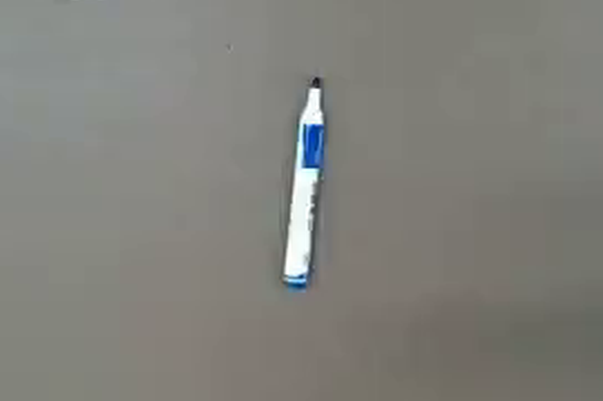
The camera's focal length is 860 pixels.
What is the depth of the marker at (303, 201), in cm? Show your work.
Real span ~ 13.8 cm
Edge pixels: (294, 289), (317, 77)
Span in the image = sqrt((317 - 294)**2 + (289 - 77)**2) = 213 px
Distance = focal length * real span / span in the image = 860 * 13.8 / 213 = 55.7 cm
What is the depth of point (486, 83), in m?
0.55
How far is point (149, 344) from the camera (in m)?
0.59
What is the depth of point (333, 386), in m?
0.58
